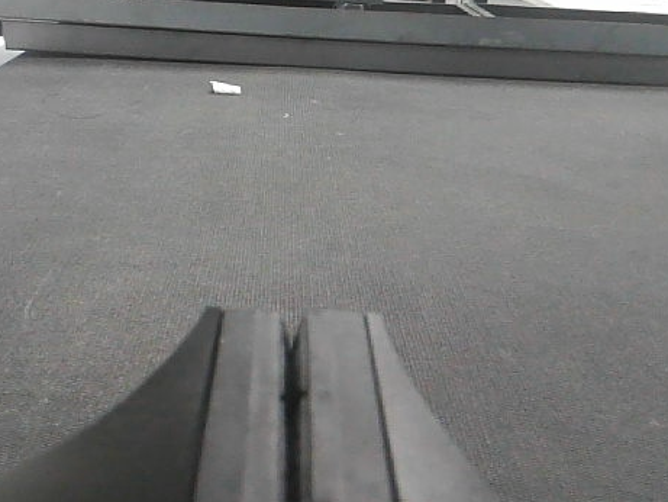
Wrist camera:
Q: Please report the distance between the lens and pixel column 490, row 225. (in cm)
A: 53.1
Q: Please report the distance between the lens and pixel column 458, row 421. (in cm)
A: 33.1
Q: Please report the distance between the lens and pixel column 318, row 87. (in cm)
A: 85.1
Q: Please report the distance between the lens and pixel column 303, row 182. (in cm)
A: 57.4
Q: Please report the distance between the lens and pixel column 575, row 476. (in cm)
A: 30.9
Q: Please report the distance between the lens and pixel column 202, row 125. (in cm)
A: 69.0
